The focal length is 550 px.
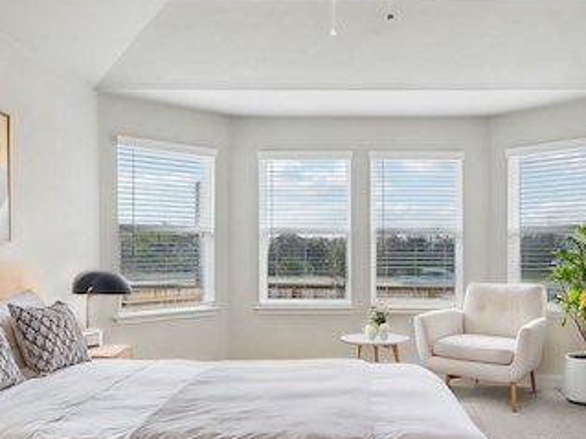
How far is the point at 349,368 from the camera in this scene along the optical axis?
2.88 meters

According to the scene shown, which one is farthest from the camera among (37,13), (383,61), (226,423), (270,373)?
(383,61)

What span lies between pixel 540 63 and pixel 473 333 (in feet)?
7.75

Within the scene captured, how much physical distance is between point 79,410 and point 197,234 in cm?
315

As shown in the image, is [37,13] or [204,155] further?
[204,155]

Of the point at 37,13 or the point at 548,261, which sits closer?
the point at 37,13

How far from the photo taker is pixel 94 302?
4669mm

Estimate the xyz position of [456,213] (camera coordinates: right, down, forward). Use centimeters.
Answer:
(164, -5, 535)

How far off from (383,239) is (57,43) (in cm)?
316

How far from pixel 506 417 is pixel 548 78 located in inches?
107

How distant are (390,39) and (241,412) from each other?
9.99 feet

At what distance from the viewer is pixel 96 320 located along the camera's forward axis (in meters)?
4.68

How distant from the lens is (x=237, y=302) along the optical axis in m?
5.53

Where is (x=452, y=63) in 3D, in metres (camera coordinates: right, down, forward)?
(1.27, -1.22, 4.27)

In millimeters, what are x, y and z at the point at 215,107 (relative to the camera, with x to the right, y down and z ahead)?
(-683, -1024, 5300)

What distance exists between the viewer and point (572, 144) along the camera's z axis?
15.4ft

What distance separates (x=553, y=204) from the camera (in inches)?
191

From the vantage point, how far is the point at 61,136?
4.37 meters

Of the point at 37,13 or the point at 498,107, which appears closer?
the point at 37,13

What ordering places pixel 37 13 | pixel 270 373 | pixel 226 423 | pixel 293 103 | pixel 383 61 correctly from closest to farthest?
1. pixel 226 423
2. pixel 270 373
3. pixel 37 13
4. pixel 383 61
5. pixel 293 103

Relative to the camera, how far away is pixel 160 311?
504 cm

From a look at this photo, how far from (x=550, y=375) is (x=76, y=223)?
424 cm

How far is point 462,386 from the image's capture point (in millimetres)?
4786
